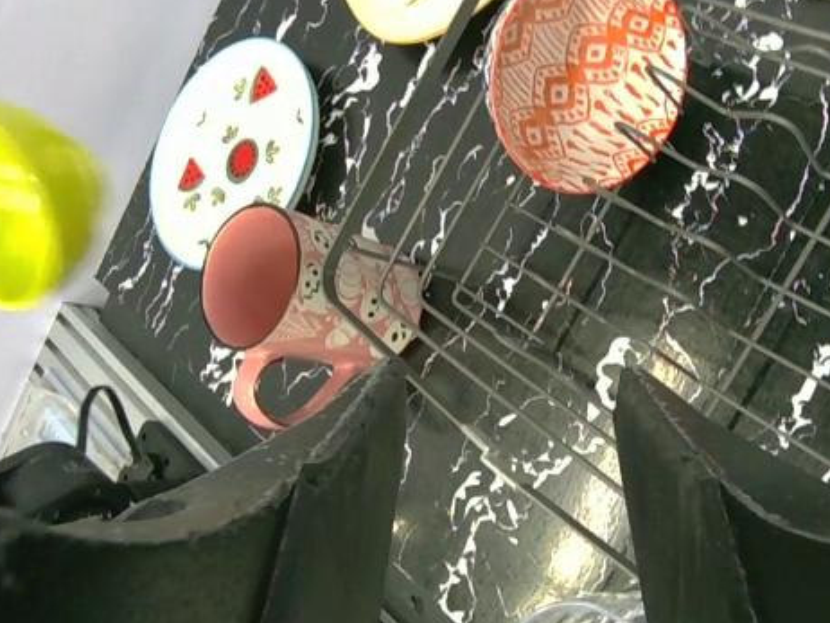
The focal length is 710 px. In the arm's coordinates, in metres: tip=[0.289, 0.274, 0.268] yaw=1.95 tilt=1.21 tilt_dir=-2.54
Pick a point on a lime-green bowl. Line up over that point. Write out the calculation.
Lime-green bowl: at (27, 173)
Where the gripper would land: (762, 441)
Offset right in the image ~ -0.278 m
Offset up in the image ~ 0.125 m
Image right, in the arm's axes = (cos(yaw), sin(yaw)) = (cos(1.95), sin(1.95)) = (-0.370, 0.929)
Image up, in the arm's axes = (-sin(yaw), cos(yaw)) = (-0.929, -0.370)
Move = offset right * image right + offset up * image up = -0.278 * (-0.370, 0.929) + 0.125 * (-0.929, -0.370) = (-0.013, -0.305) m
Goal = tip + move = (0.289, 0.274) + (-0.013, -0.305) = (0.276, -0.031) m
Distance to move = sqrt((-0.013)**2 + (-0.305)**2) = 0.305 m
Lined up to begin with (within 0.02 m)? 0.305 >= 0.02, so no
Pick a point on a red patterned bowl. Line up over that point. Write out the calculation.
Red patterned bowl: at (582, 33)
Where the gripper would land: (762, 441)
Offset right in the image ~ -0.059 m
Offset up in the image ~ 0.220 m
Image right, in the arm's axes = (cos(yaw), sin(yaw)) = (cos(1.95), sin(1.95)) = (-0.370, 0.929)
Image up, in the arm's axes = (-sin(yaw), cos(yaw)) = (-0.929, -0.370)
Move = offset right * image right + offset up * image up = -0.059 * (-0.370, 0.929) + 0.220 * (-0.929, -0.370) = (-0.183, -0.136) m
Goal = tip + move = (0.289, 0.274) + (-0.183, -0.136) = (0.106, 0.138) m
Distance to move = sqrt((-0.183)**2 + (-0.136)**2) = 0.228 m
Lined up to begin with (within 0.02 m)? 0.228 >= 0.02, so no
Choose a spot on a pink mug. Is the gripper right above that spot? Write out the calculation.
Pink mug: at (266, 307)
Where the gripper would land: (762, 441)
Offset right in the image ~ -0.245 m
Offset up in the image ~ 0.080 m
Image right, in the arm's axes = (cos(yaw), sin(yaw)) = (cos(1.95), sin(1.95)) = (-0.370, 0.929)
Image up, in the arm's axes = (-sin(yaw), cos(yaw)) = (-0.929, -0.370)
Move = offset right * image right + offset up * image up = -0.245 * (-0.370, 0.929) + 0.080 * (-0.929, -0.370) = (0.016, -0.257) m
Goal = tip + move = (0.289, 0.274) + (0.016, -0.257) = (0.305, 0.017) m
Distance to move = sqrt(0.016**2 + (-0.257)**2) = 0.257 m
Lined up (within 0.02 m)? 0.257 >= 0.02, so no
